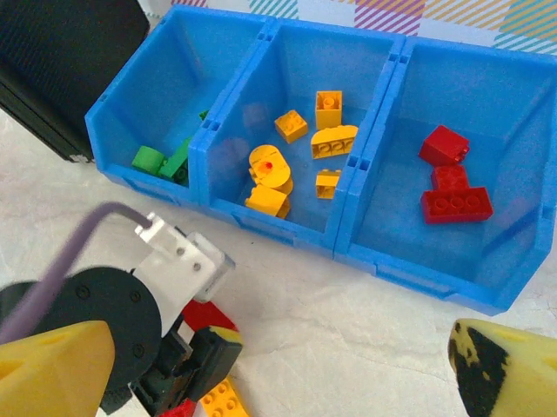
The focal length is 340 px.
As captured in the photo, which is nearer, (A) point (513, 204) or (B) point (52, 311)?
(B) point (52, 311)

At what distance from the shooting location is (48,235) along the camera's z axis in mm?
453

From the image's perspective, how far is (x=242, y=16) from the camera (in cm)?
41.6

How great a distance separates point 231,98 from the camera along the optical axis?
0.36 m

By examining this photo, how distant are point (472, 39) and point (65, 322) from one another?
49.7cm

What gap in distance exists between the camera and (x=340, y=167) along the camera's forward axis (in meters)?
0.43

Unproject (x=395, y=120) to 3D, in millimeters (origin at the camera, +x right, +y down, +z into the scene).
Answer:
(141, -105, 398)

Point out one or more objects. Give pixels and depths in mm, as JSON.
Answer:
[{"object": "blue bin", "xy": [409, 264], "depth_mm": 308}]

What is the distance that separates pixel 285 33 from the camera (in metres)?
0.40

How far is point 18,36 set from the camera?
347 millimetres

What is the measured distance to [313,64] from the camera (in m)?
0.42

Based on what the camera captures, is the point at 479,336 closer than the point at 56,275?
Yes

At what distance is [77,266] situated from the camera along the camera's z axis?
0.43 m

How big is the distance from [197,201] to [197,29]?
0.25 metres

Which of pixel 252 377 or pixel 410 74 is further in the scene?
pixel 410 74

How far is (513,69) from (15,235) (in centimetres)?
62.8

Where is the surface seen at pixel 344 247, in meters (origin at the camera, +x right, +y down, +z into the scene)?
(0.064, 0.034, 0.314)

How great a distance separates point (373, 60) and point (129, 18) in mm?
398
